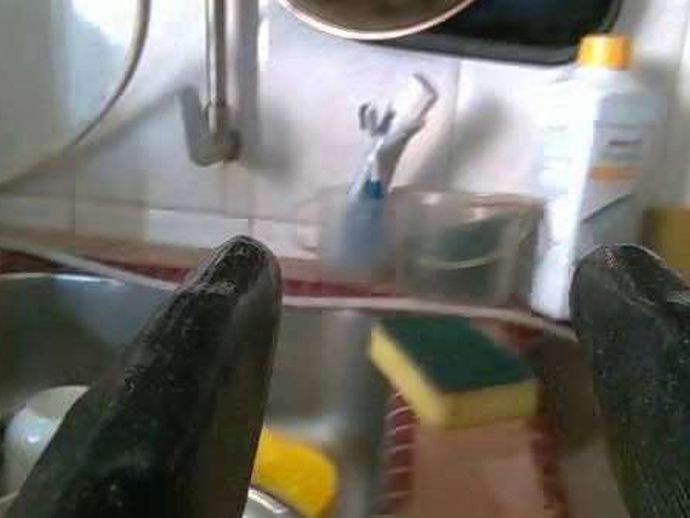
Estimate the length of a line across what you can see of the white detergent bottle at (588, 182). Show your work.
Actual size ≈ 22.7 cm
Opposite edges: (561, 317), (618, 36)
Size in the image = √((618 - 561)² + (317 - 36)²) = 287 px
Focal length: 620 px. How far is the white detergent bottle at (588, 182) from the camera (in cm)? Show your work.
Depth = focal length · actual size / size in the image = 620 · 22.7 / 287 = 49.0 cm
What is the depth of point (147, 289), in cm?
55.2
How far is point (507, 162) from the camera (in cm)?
58.9
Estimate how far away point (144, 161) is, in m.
0.623
